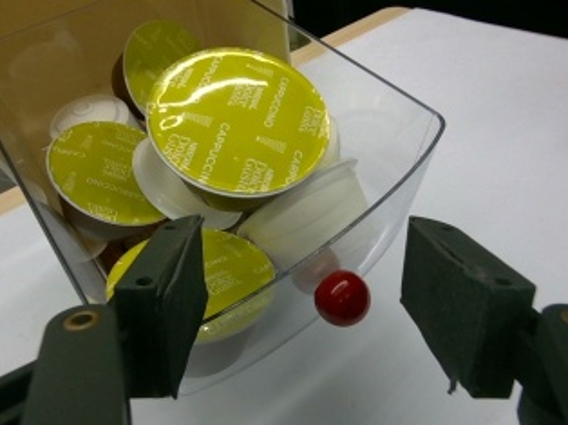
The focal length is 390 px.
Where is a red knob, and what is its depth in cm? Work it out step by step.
Pixel: (342, 297)
Edge pixels: (323, 279), (363, 318)
Apparent size = √((363 − 323)² + (318 − 279)²) = 56 px
Real size ≈ 1.6 cm
Depth = focal length × real size / apparent size = 390 × 1.6 / 56 = 11.1 cm
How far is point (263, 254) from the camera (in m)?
0.139
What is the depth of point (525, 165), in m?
0.310
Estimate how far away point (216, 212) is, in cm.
14.4
